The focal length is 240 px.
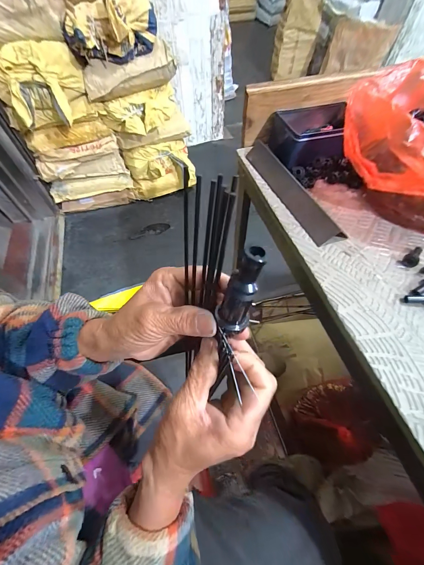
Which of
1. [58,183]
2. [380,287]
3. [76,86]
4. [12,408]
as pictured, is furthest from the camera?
[58,183]

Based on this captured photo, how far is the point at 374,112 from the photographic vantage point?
1.068ft

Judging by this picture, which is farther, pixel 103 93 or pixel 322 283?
pixel 103 93

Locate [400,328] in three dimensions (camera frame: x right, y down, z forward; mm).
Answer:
(219, 53, 280)

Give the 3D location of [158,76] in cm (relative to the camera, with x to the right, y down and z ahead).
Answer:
(-26.1, -101.2, 118.0)

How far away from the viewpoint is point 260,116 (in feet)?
1.44

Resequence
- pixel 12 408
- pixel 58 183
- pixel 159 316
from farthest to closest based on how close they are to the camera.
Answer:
pixel 58 183 → pixel 12 408 → pixel 159 316

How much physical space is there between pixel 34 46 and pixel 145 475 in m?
1.51

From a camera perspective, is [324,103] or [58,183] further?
[58,183]

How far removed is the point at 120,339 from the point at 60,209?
1.73m

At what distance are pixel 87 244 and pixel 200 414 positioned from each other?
1580mm

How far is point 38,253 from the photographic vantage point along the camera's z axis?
1451 millimetres

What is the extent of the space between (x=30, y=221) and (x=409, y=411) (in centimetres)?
200.3

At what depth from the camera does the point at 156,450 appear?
6.91 inches

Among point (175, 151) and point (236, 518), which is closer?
point (236, 518)

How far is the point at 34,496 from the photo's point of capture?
0.551 feet

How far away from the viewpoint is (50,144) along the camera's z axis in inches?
49.89

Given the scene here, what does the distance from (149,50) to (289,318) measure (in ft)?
4.49

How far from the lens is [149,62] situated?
112.3 cm

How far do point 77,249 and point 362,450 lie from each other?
168.1cm

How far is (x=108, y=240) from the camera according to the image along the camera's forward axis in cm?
149.2

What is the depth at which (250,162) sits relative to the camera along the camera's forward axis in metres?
0.45

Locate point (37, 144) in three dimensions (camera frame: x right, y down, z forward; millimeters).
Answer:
(-909, -718, 1255)
